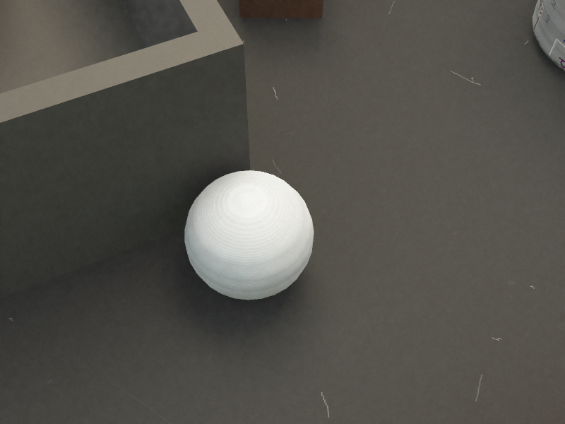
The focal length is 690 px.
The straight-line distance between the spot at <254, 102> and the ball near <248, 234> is 9.0 centimetres.
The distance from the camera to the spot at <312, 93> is 27.1 centimetres.
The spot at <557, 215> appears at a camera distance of 24.1 centimetres.
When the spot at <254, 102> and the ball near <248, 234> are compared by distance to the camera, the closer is the ball near <248, 234>.
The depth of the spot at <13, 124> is 16.7 centimetres.
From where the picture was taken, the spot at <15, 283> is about 21.9 centimetres away.
